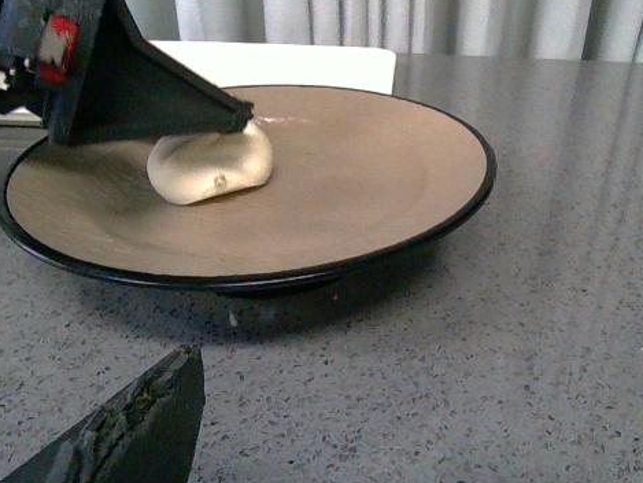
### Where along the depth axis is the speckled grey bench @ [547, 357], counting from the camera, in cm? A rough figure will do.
20 cm.

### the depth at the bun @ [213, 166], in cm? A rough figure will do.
26 cm.

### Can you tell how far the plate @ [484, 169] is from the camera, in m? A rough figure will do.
0.23 m.

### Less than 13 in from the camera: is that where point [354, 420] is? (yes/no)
Yes.

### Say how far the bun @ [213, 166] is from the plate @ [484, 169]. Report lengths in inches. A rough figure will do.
5 in.

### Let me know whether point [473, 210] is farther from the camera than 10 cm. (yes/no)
Yes.

